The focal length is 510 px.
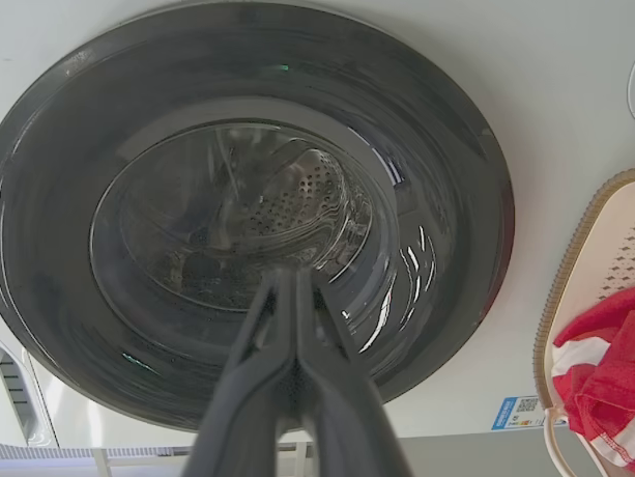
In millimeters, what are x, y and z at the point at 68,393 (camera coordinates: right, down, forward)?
(-274, 172, 539)

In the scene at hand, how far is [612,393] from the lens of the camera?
0.41m

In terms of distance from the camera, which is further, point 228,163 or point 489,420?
point 489,420

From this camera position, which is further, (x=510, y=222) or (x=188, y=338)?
(x=188, y=338)

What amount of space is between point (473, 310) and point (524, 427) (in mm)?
289

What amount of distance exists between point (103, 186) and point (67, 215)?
0.127 feet

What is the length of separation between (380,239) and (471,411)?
0.955 ft

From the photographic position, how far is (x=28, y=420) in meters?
0.56

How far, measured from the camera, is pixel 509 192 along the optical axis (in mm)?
392

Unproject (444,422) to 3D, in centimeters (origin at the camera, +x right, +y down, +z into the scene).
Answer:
(15.6, 22.7, 64.3)

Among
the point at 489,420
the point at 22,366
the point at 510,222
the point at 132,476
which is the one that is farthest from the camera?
the point at 132,476

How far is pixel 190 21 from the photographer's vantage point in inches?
11.31

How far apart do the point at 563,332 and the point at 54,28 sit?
1.720ft

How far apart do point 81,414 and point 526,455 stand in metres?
0.65

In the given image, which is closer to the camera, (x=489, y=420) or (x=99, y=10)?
(x=99, y=10)

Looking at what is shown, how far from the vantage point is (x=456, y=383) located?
0.59 m

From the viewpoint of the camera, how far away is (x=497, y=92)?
39.5 centimetres

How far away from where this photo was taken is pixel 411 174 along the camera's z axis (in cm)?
39.7

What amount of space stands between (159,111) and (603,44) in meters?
0.34

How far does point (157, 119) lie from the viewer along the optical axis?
342 mm

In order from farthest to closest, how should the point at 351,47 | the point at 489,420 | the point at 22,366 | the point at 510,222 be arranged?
1. the point at 489,420
2. the point at 22,366
3. the point at 510,222
4. the point at 351,47

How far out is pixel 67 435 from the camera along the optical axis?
1.912 ft

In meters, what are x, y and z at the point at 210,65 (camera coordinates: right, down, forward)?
(-0.069, -0.111, 0.309)
